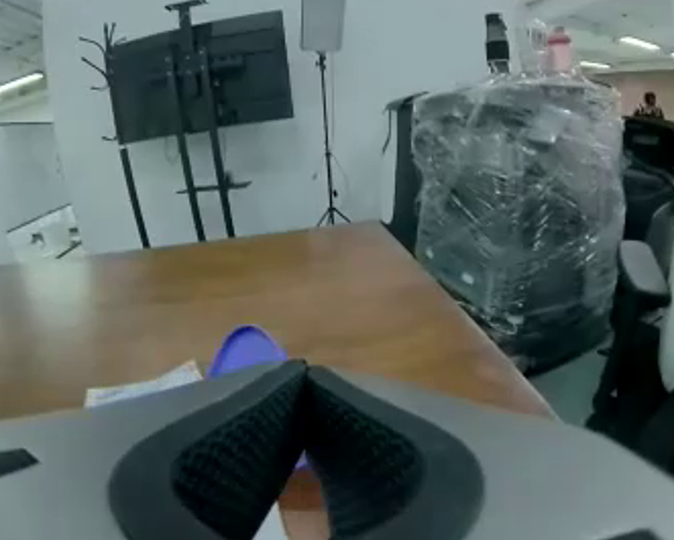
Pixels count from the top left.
Please compute the straight-line distance between the spot at 60,192 and the blue lid at 243,351.
Answer:
My estimate is 12ft.
